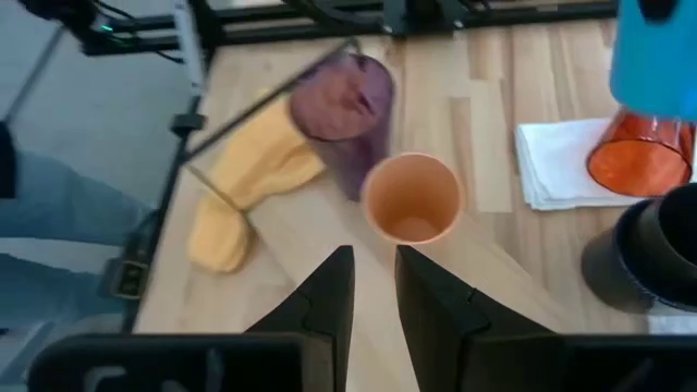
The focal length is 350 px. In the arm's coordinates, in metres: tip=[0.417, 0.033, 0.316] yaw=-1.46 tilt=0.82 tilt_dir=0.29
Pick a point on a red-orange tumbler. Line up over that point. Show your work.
Red-orange tumbler: at (644, 163)
Where the gripper would land: (408, 336)
Gap right in the picture ≈ 0.269 m
Gap up in the picture ≈ 0.168 m
Picture right, in the arm's axes = (cos(yaw), sin(yaw)) = (cos(-1.46), sin(-1.46)) = (0.111, -0.994)
Picture up, in the arm's axes = (-sin(yaw), cos(yaw)) = (0.994, 0.111)
Move = gap right * picture right + gap up * picture up = 0.269 * (0.111, -0.994) + 0.168 * (0.994, 0.111) = (0.197, -0.249) m
Goal = tip + move = (0.417, 0.033) + (0.197, -0.249) = (0.614, -0.216) m
Length of the move = sqrt(0.197^2 + (-0.249)^2) = 0.318 m
Lined up already (within 0.02 m)? 0.318 >= 0.02, so no
